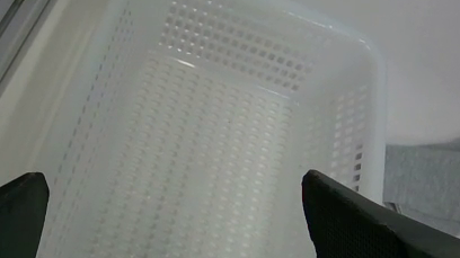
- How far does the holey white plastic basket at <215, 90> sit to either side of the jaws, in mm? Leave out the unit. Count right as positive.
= 48
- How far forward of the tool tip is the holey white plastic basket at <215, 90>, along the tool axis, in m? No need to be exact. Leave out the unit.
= 0.26
